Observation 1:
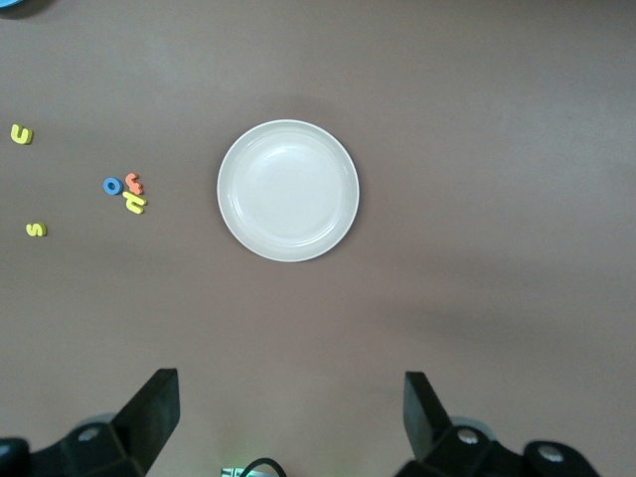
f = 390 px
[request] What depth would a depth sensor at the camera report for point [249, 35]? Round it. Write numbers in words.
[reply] Fifty-two centimetres
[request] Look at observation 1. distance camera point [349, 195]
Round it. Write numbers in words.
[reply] Fifty-four centimetres
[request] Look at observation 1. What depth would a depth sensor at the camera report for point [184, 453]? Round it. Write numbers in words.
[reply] Sixty-seven centimetres
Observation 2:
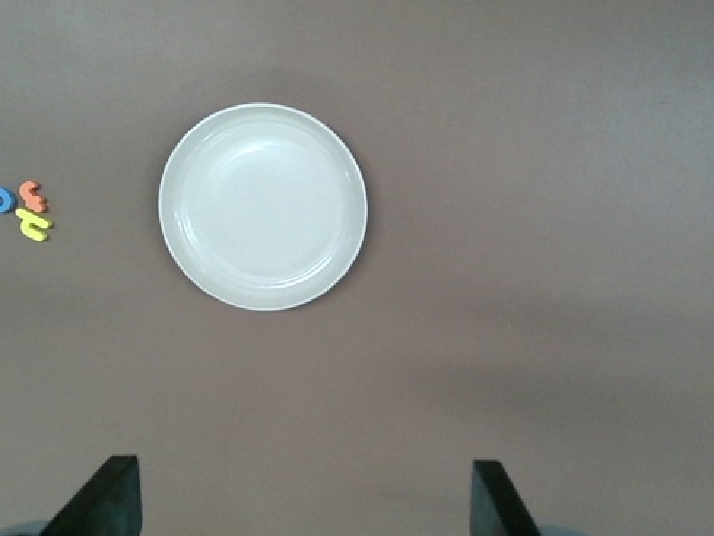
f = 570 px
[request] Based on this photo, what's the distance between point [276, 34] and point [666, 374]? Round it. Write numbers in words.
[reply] Fifty-three centimetres
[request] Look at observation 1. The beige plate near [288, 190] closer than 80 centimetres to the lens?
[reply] Yep
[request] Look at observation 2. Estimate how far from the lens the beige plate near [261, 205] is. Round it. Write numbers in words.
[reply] Fifty-six centimetres
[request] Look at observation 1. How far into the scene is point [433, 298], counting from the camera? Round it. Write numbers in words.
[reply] Fifty-eight centimetres
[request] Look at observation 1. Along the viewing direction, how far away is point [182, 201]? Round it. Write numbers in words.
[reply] Fifty-seven centimetres
